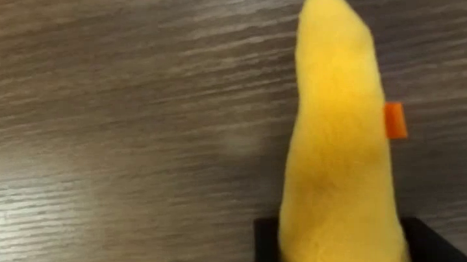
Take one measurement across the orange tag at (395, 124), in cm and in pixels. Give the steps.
Physical span ≈ 1.2 cm
Endpoints: (393, 102), (398, 140)
Apparent span = sqrt((398 - 393)^2 + (140 - 102)^2) = 38 px
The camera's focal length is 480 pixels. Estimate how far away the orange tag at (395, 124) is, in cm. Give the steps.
Depth = focal length * physical span / apparent span = 480 * 1.2 / 38 = 15.2 cm
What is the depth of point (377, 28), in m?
0.15
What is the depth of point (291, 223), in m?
0.15
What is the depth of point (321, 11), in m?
0.14
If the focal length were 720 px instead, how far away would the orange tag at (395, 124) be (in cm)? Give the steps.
Depth = focal length * physical span / apparent span = 720 * 1.2 / 38 = 22.7 cm
